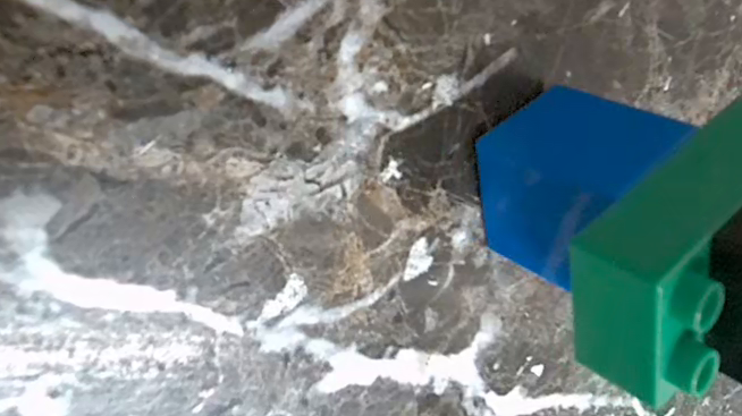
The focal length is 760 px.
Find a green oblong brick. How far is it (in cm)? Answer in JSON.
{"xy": [643, 287], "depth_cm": 13.9}
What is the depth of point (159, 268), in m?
0.145
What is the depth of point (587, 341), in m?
0.160
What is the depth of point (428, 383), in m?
0.201
